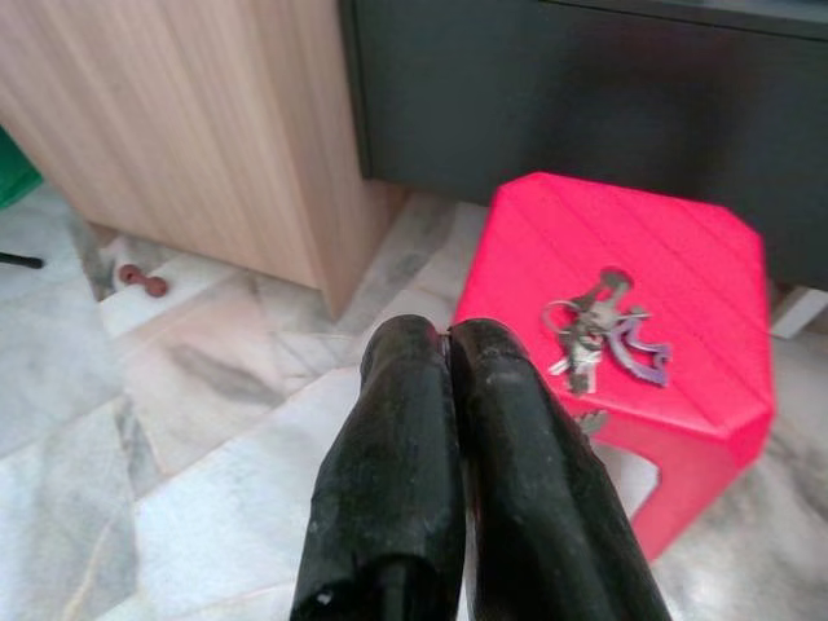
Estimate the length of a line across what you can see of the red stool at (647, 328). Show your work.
True size ≈ 33.7 cm
Endpoints: (525, 177), (753, 459)
Size in pixels = sqrt((753 - 525)^2 + (459 - 177)^2) = 363 px
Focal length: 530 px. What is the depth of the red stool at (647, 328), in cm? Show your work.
Depth = focal length * true size / size in pixels = 530 * 33.7 / 363 = 49.2 cm
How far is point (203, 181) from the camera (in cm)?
79.7
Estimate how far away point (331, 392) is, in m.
0.903
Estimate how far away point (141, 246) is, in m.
1.117
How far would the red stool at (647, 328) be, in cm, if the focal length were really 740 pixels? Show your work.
Depth = focal length * true size / size in pixels = 740 * 33.7 / 363 = 68.7 cm
